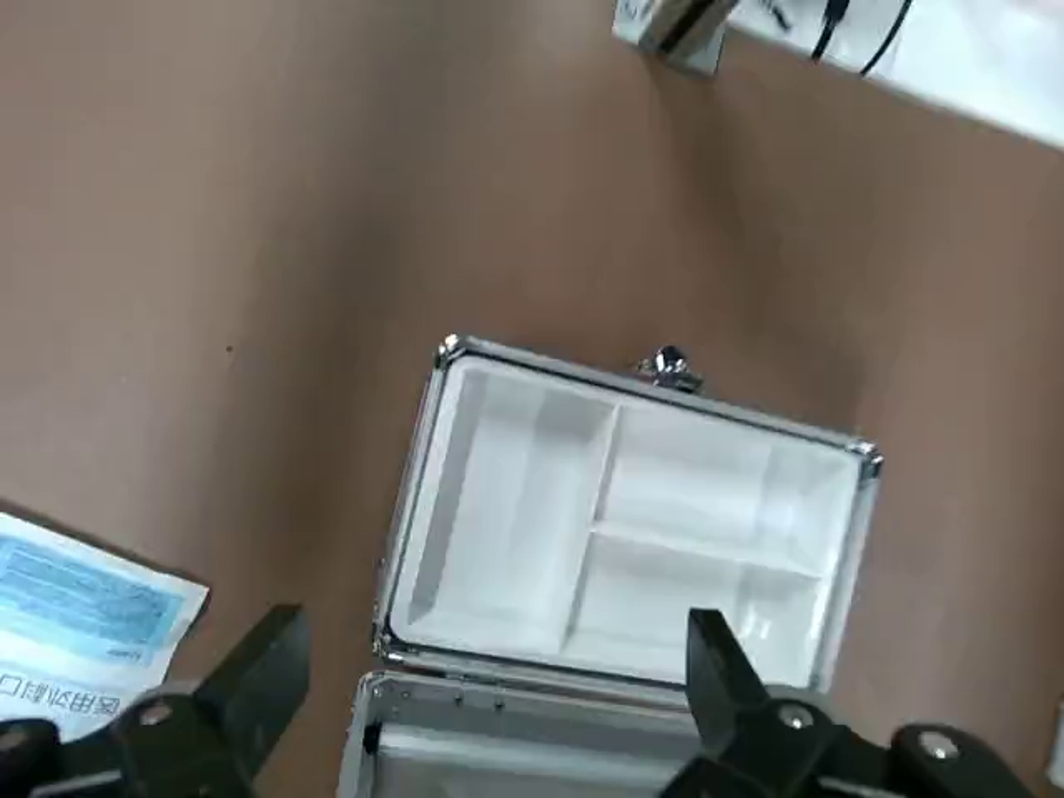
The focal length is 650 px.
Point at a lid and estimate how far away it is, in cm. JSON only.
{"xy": [582, 506], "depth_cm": 35.3}
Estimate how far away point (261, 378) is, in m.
0.400
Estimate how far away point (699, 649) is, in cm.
12.6
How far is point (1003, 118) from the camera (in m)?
0.508
